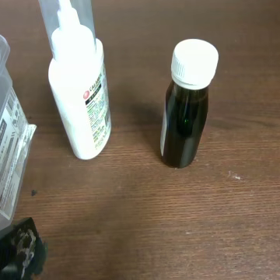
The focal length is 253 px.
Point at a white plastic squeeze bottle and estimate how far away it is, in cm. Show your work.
Pixel: (79, 93)
Edges: (49, 81), (105, 75)
Size in the image = √((105 - 49)² + (81 - 75)²) = 56 px
True size ≈ 4.0 cm
Depth = focal length · true size / size in the image = 253 · 4.0 / 56 = 18.1 cm
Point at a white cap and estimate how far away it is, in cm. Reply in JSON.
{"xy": [194, 64], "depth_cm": 16.1}
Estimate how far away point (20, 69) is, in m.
0.313
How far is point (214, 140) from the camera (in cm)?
26.3
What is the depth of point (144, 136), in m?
0.261
